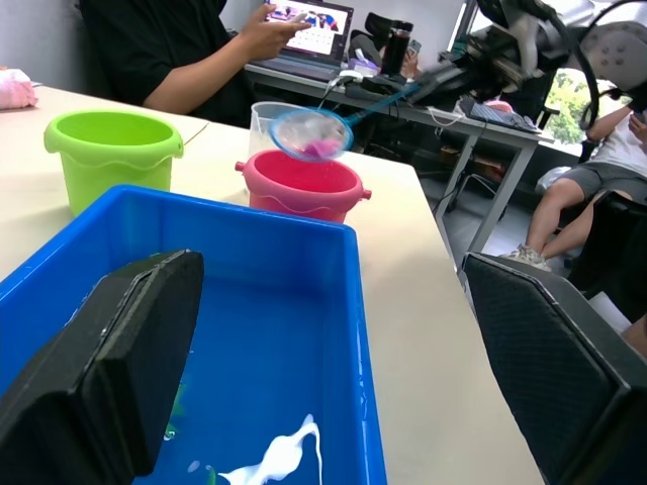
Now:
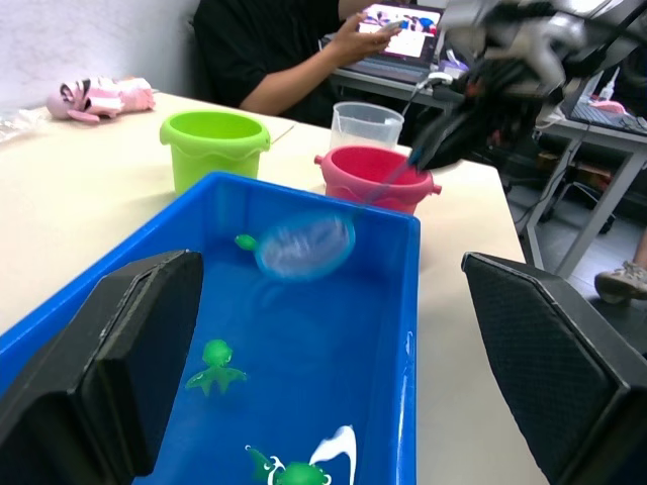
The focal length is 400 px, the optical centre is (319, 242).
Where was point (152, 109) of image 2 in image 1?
[33, 106]
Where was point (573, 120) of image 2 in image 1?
[472, 118]
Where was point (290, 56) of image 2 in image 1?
[198, 47]
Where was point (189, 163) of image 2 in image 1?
[85, 173]
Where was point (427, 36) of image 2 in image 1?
[336, 34]
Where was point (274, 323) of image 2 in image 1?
[203, 356]
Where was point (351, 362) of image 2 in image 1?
[293, 390]
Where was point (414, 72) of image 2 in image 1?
[326, 69]
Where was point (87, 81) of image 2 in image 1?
out of view
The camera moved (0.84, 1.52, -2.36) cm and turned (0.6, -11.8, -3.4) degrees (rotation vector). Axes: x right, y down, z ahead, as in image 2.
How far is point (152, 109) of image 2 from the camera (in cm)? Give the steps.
In image 1: (33, 106)
Lens distortion: small
Corrected for the turn = (33, 106) rotated by (-0.6, 11.8, 3.4) degrees = (151, 113)
Parallax in y = 113 − 109 = 4 px, too small to triangulate
Estimated depth ≈ 75.2 cm
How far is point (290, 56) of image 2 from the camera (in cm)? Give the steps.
In image 1: (198, 47)
Lens distortion: small
Corrected for the turn = (198, 47) rotated by (-0.6, 11.8, 3.4) degrees = (295, 55)
Parallax in x = 295 − 290 = 5 px, too small to triangulate
Estimated depth ≈ 101.2 cm
